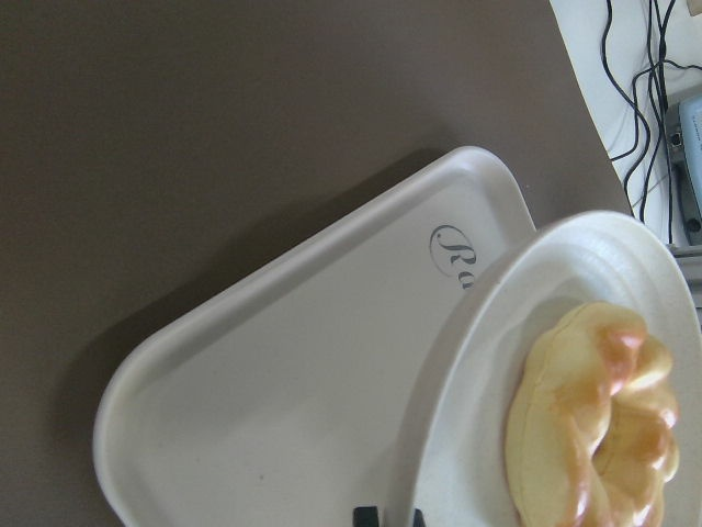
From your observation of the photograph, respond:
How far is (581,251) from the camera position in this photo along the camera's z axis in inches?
7.98

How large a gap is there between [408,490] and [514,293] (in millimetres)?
90

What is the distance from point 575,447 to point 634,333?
53mm

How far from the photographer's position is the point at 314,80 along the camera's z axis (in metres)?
0.219

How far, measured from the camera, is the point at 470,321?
15.6 centimetres

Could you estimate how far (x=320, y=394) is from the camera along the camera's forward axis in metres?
0.199

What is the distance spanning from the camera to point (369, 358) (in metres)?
0.216

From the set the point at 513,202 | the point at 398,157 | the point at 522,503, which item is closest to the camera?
the point at 522,503

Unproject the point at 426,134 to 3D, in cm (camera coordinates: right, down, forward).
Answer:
(3.7, -6.6, 25.6)

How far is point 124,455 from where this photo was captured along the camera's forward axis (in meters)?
0.153

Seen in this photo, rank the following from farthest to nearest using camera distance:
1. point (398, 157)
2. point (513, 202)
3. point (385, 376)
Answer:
1. point (513, 202)
2. point (398, 157)
3. point (385, 376)

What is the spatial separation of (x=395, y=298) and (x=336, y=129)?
0.262ft

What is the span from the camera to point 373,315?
0.223 m

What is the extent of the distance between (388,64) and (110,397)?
0.620 feet

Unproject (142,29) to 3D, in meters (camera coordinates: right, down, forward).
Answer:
(-0.073, -0.083, 0.177)

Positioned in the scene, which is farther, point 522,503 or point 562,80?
point 562,80

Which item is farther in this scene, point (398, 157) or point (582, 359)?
point (398, 157)

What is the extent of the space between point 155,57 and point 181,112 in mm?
20

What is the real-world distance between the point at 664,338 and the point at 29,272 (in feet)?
0.823

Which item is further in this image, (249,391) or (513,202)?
(513,202)

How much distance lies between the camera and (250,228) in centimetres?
19.1

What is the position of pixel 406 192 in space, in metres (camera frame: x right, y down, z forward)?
(0.026, -0.035, 0.245)

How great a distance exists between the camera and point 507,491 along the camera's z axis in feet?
0.633
